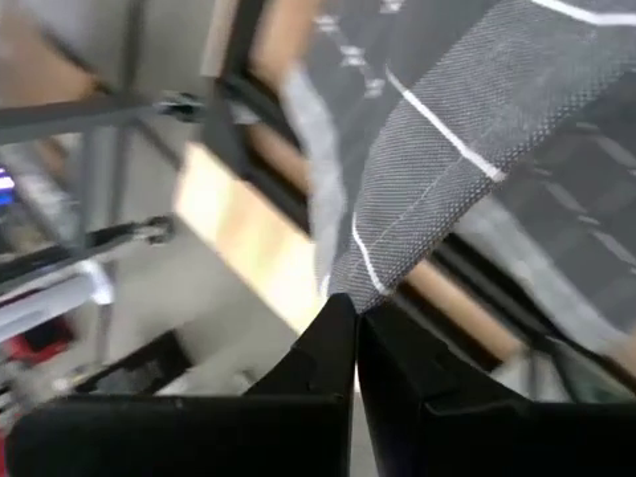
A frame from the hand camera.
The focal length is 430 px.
> Estimate the distance from the camera to the spot at (12, 268).
141.5 cm
> Does the spot at (598, 208) fall at a range of less than 50 cm from the camera? Reply YES or NO.
YES
> So is the spot at (570, 232) further from the camera than 50 cm, would you say? Reply YES or NO.
NO
> How far does the spot at (88, 351) sit from the spot at (547, 363)?
364.8 cm
> Does the spot at (27, 171) sit beyond the 70 cm mark from the camera? Reply YES or NO.
YES
